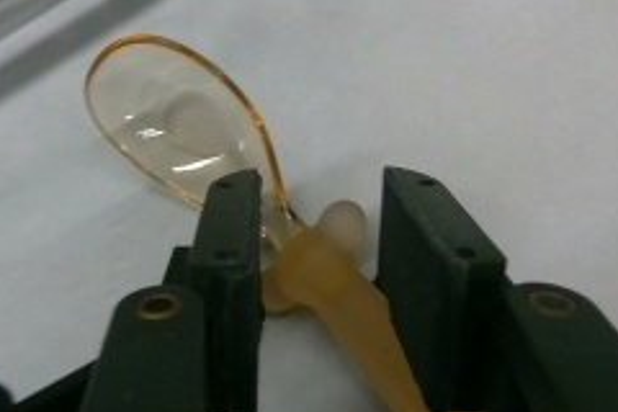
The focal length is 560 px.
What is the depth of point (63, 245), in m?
0.115
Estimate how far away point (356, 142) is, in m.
0.118
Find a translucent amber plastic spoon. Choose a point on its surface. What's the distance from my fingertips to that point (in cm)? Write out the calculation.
Where the fingertips would meet: at (323, 215), depth: about 11.4 cm
Translucent amber plastic spoon: at (181, 127), depth: about 12.0 cm
Ahead = object depth - fingertip depth = 12.0 - 11.4 = 0.6 cm
Right of the fingertips: about -3.0 cm
Down from the fingertips: about -1.8 cm
Straight-line distance = sqrt(ahead^2 + right^2 + down^2) = sqrt(0.6^2 + (-3.0)^2 + (-1.8)^2) = 3.5 cm
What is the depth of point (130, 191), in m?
0.117
